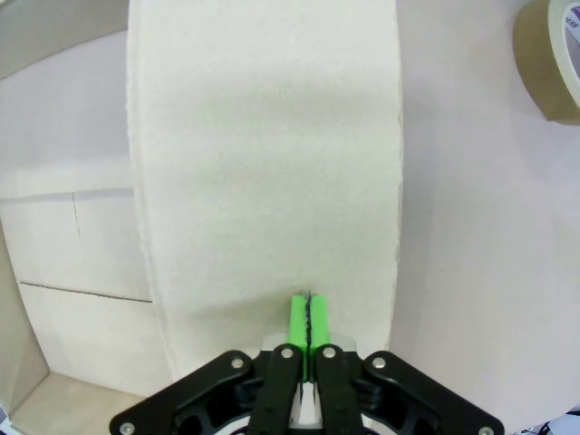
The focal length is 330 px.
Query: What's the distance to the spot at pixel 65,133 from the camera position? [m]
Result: ~0.21 meters.
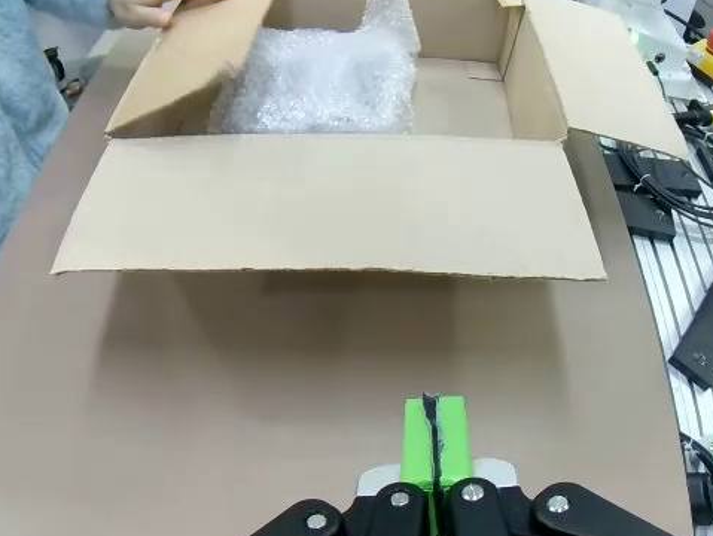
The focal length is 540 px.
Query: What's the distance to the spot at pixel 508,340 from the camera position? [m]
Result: ~0.39 meters.
